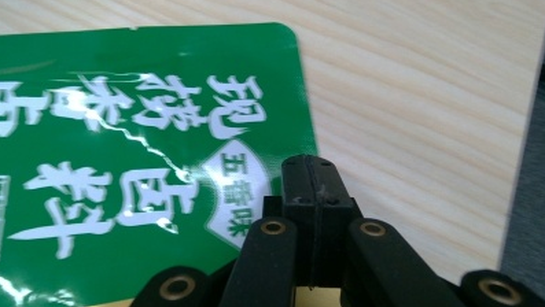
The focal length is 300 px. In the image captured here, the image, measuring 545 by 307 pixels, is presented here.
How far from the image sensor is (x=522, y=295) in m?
0.052

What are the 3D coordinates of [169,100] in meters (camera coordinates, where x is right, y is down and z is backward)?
(-0.043, -0.022, -0.126)

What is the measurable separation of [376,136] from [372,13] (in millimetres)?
71

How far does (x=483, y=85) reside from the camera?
148 millimetres

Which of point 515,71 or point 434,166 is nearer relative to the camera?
point 434,166

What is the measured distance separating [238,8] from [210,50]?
0.028 meters

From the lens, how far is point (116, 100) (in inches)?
4.87

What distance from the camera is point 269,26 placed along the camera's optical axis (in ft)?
0.477

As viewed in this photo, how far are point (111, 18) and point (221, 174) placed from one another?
0.091m

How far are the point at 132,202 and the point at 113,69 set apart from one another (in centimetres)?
6.0

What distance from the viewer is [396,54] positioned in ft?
0.490

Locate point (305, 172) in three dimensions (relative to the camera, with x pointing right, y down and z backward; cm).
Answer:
(1.0, 0.6, -8.9)

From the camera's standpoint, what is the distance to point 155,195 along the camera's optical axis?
113 mm

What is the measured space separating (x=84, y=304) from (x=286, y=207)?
0.260 ft

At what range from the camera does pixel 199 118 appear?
125 millimetres

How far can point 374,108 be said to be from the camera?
13.7cm

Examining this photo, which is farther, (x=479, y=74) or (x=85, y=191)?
(x=479, y=74)

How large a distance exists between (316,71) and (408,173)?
62mm

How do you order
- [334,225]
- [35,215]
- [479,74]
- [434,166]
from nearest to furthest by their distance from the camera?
1. [334,225]
2. [35,215]
3. [434,166]
4. [479,74]

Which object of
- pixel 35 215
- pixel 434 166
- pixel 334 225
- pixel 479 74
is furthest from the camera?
pixel 479 74

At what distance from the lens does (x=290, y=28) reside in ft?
0.485

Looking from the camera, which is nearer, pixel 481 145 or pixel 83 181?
pixel 83 181

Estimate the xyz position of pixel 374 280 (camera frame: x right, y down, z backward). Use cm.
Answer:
(1.9, 2.4, -5.5)
